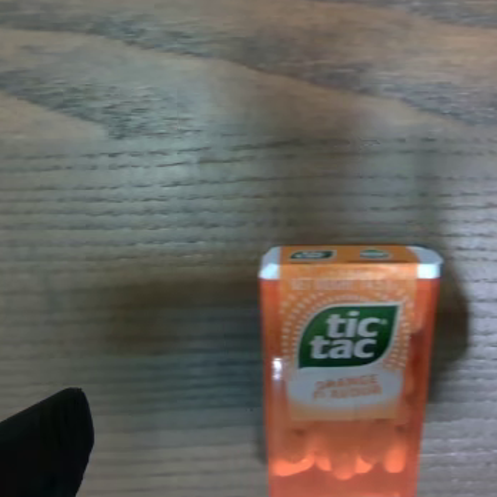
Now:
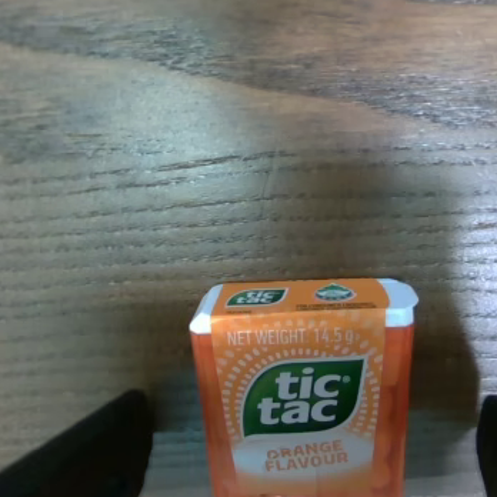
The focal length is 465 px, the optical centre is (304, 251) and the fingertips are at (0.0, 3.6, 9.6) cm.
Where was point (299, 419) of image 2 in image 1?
[343, 355]
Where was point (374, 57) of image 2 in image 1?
[413, 65]
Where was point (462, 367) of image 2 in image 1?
[469, 325]
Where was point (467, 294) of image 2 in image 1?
[477, 263]
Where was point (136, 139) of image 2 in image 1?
[216, 123]
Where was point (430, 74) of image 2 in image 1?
[455, 81]
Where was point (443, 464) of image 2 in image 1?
[451, 410]
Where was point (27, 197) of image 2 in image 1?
[124, 168]
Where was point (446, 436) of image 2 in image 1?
[452, 385]
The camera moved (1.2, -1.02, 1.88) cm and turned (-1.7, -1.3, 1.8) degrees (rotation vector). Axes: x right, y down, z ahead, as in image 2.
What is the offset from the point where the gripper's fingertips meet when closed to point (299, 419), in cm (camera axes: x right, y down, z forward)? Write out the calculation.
Match in image 1: (343, 355)
Lens distortion: small
Without the rotation = (343, 355) rotated by (1.7, 1.3, -1.8) degrees = (356, 339)
Disparity in y = 339 - 419 = -80 px
Pixels from centre = 339 - 251 = 88 px
Depth = (focal length * move down - pixels from centre * move ahead) / disparity = (465 * (-1.02) - 88 * 1.88) / (-80) = (-474.3 - 165.44) / (-80) = -639.74 / (-80) = 8.0 cm
Right of the camera = (x - centre x) * depth / focal length = (299 - 304) * 8.0 / 465 = -0.1 cm
Down from the camera = (y - centre y) * depth / focal length = (419 - 251) * 8.0 / 465 = 2.9 cm
Offset = (right, down, depth) - fingertips = (-0.1, 2.9, 8.0) - (0.0, 3.6, 9.6) = (-0.1, -0.7, -1.6) cm
Between the fingers? maybe
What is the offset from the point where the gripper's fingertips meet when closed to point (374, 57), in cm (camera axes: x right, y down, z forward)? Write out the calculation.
Match in image 1: (413, 65)
Lens distortion: small
Without the rotation = (413, 65) rotated by (1.7, 1.3, -1.8) degrees = (419, 44)
Disparity in x = 419 - 374 = 45 px
Pixels from centre = 419 - 304 = 115 px
Depth = (focal length * move right - pixels from centre * move ahead) / disparity = (465 * 1.2 - 115 * 1.88) / 45 = (558 - 216.2) / 45 = 341.8 / 45 = 7.6 cm
Right of the camera = (x - centre x) * depth / focal length = (374 - 304) * 7.6 / 465 = 1.1 cm
Down from the camera = (y - centre y) * depth / focal length = (57 - 251) * 7.6 / 465 = -3.2 cm
Offset = (right, down, depth) - fingertips = (1.1, -3.2, 7.6) - (0.0, 3.6, 9.6) = (1.1, -6.8, -2.0) cm
Between the fingers? no
